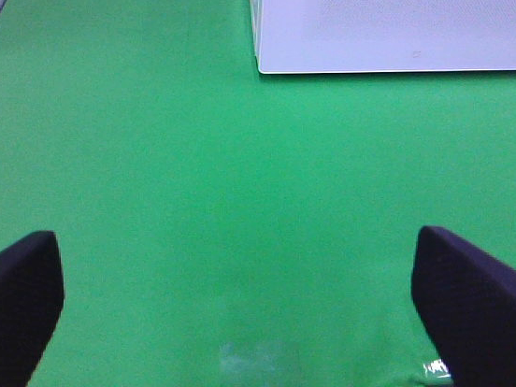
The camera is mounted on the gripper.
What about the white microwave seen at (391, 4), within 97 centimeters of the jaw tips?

yes

